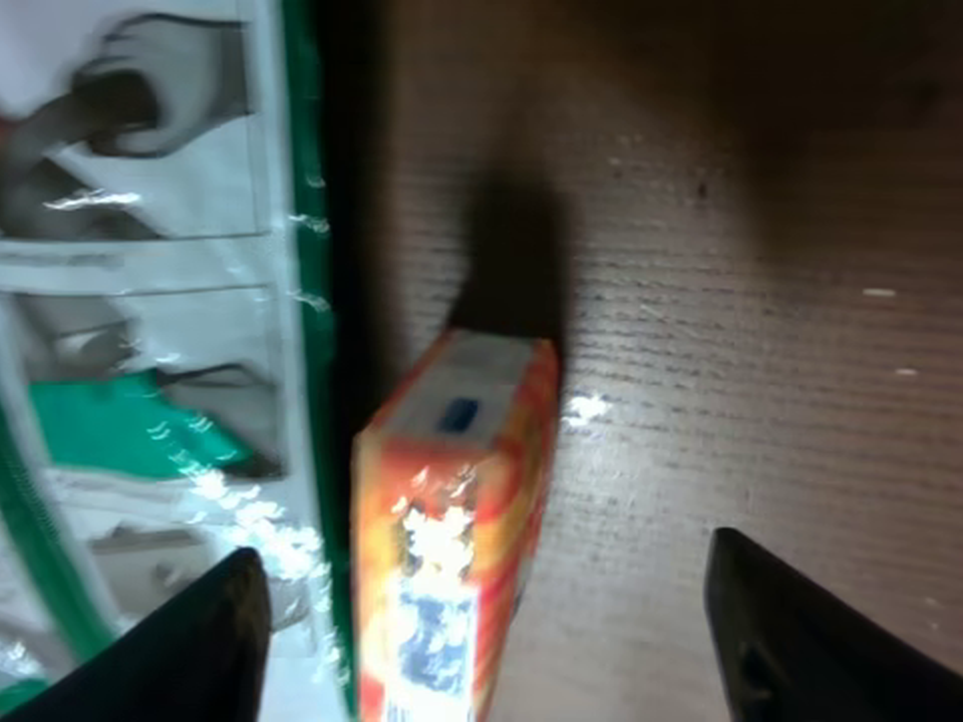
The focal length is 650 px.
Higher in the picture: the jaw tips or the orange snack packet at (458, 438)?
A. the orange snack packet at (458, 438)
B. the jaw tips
A. the orange snack packet at (458, 438)
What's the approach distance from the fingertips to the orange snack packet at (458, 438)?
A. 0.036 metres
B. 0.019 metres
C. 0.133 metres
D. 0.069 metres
B. 0.019 metres
